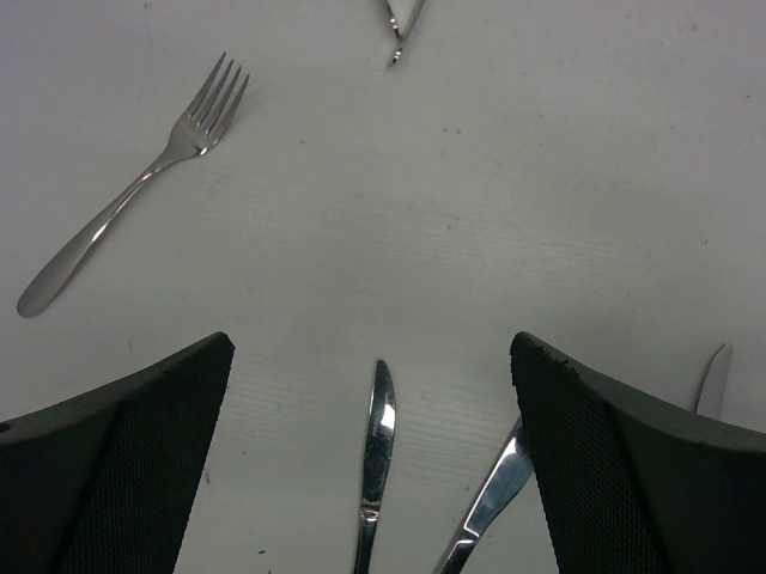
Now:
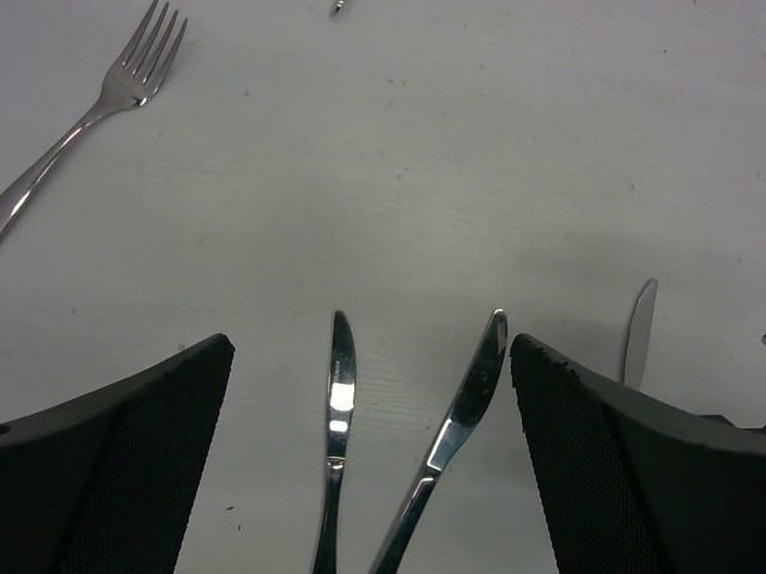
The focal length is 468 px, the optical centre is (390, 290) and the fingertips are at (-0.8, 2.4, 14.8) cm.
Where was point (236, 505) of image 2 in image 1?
[267, 548]
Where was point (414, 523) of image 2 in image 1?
out of view
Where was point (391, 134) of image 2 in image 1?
[444, 183]
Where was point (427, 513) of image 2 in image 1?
out of view
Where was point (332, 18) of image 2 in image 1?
[388, 69]
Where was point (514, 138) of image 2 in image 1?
[572, 189]
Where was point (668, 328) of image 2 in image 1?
[743, 400]
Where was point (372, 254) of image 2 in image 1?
[418, 303]
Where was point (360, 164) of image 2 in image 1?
[411, 213]
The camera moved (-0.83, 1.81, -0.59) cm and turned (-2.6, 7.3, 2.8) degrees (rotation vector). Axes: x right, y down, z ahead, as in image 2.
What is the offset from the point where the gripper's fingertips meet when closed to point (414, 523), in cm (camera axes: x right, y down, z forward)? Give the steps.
Same point in image 1: out of view, so can't triangulate
Estimated depth ≈ 29.8 cm
Right of the camera ≈ 1.5 cm
Down from the camera ≈ 15.0 cm
From the fingertips = (right, down, depth) - fingertips = (1.5, 15.0, 29.8) - (-0.8, 2.4, 14.8) = (2.3, 12.6, 15.0) cm
Between the fingers? no
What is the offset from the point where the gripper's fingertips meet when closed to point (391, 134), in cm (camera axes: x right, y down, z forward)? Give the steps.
Same point in image 1: (444, 183)
Lens distortion: small
Without the rotation = (444, 183) rotated by (2.6, -7.3, -2.8) degrees = (379, 160)
Shift in y = 160 - 134 = 26 px
Pixels from centre = 160 - 290 = -130 px
Depth = (focal length × move down - pixels from centre × move ahead) / shift = (468 × 1.81 - (-130) × (-0.59)) / 26 = (847.08 - 76.7) / 26 = 770.38 / 26 = 29.6 cm
Right of the camera = (x - centre x) × depth / focal length = (391 - 390) × 29.6 / 468 = 0.1 cm
Down from the camera = (y - centre y) × depth / focal length = (134 - 290) × 29.6 / 468 = -9.9 cm
From the fingertips = (right, down, depth) - fingertips = (0.1, -9.9, 29.6) - (-0.8, 2.4, 14.8) = (0.9, -12.3, 14.8) cm
Between the fingers? no
